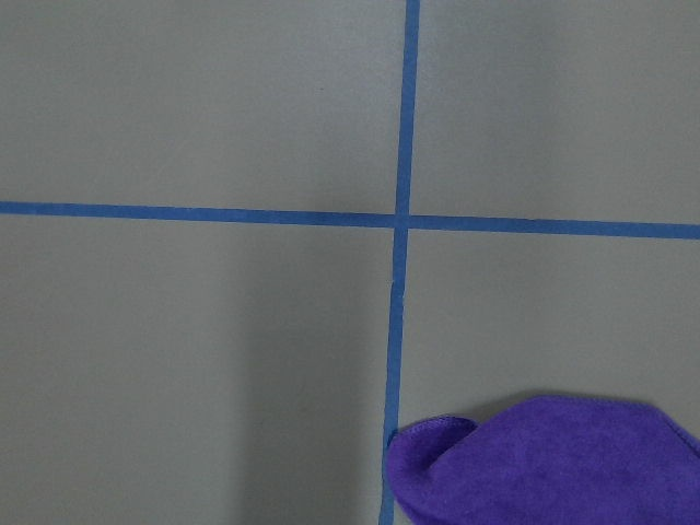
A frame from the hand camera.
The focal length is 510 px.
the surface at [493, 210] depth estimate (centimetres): 35.6
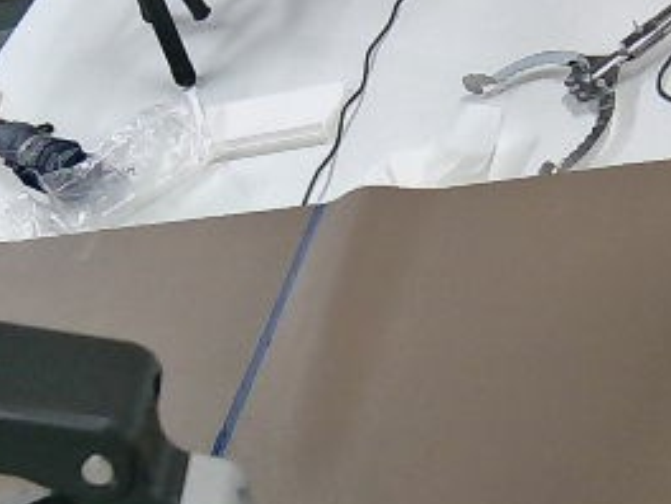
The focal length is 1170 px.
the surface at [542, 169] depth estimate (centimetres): 94.9
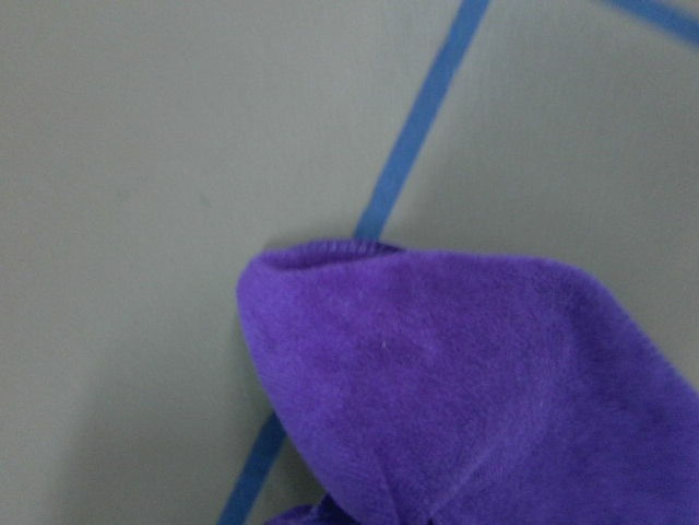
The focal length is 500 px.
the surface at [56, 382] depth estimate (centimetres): 22.5
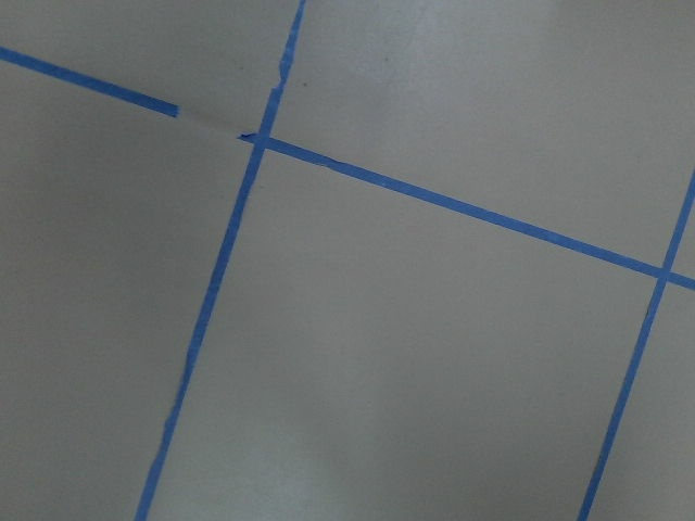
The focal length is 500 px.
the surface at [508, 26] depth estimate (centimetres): 45.0
